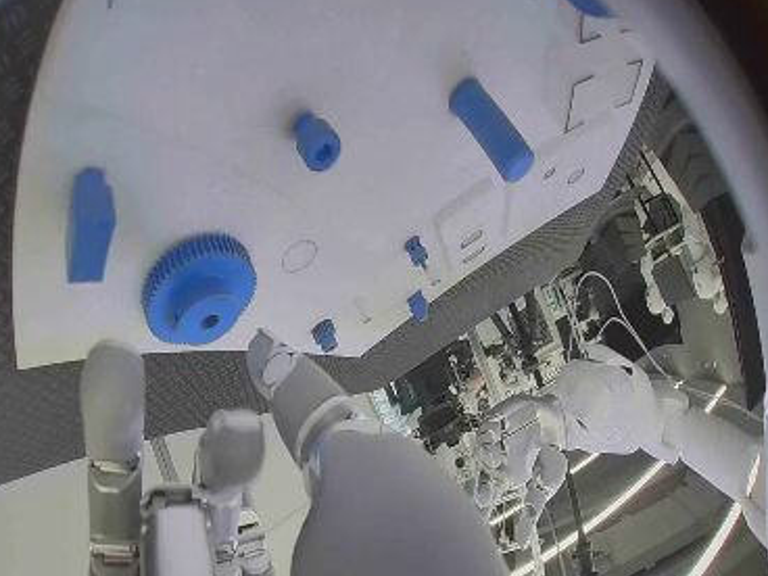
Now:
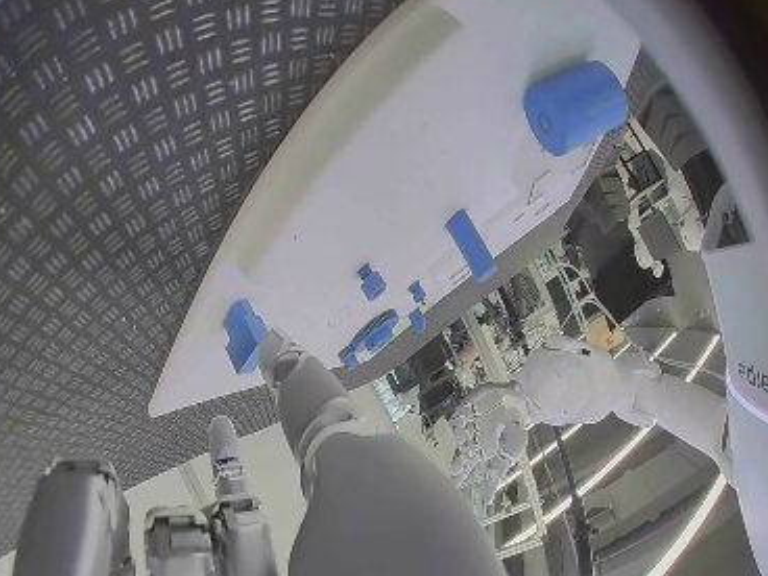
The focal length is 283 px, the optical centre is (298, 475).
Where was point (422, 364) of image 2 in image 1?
[424, 384]
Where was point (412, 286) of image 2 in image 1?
[412, 242]
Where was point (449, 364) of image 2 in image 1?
[453, 388]
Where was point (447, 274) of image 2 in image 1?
[459, 236]
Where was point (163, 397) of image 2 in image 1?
[39, 334]
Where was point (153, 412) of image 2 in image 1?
[34, 357]
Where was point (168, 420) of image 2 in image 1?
[69, 377]
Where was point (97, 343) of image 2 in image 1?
out of view
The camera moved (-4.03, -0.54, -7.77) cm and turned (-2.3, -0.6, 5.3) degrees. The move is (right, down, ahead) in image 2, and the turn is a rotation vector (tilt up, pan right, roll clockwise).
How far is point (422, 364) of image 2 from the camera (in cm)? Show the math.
Same point in image 1: (424, 384)
Lens distortion: too large to triangulate
Depth by eye ≈ 184.5 cm
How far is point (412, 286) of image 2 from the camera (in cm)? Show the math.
Same point in image 1: (412, 242)
Lens distortion: too large to triangulate
Depth by eye ≈ 24.7 cm
